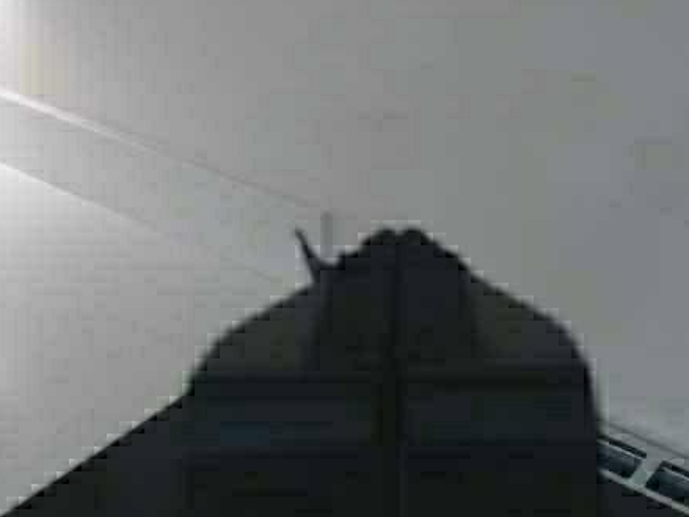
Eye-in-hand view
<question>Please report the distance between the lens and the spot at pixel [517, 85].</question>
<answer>76.6 centimeters</answer>
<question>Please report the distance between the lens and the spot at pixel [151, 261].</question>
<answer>107.3 centimeters</answer>
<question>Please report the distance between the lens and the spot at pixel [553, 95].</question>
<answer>74.8 centimeters</answer>
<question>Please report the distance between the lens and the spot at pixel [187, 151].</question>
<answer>105.1 centimeters</answer>
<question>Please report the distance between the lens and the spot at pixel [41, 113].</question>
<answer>119.9 centimeters</answer>
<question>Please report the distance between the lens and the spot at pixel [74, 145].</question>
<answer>117.8 centimeters</answer>
